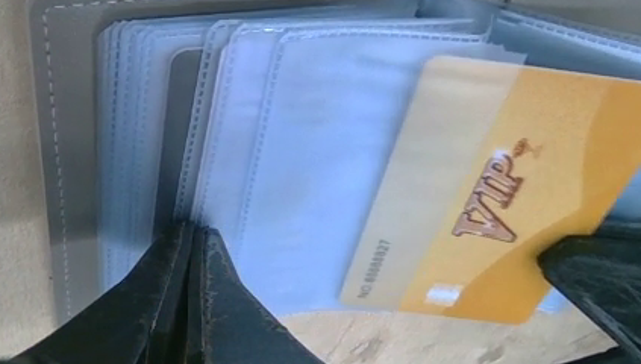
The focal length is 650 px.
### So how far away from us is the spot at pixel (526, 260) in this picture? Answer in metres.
Approx. 0.176 metres.

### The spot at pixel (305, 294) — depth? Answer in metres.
Approx. 0.177 metres.

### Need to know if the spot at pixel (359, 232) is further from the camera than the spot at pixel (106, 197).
Yes.

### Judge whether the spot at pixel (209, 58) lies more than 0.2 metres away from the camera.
No.

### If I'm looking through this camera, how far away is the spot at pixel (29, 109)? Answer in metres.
Approx. 0.122 metres.

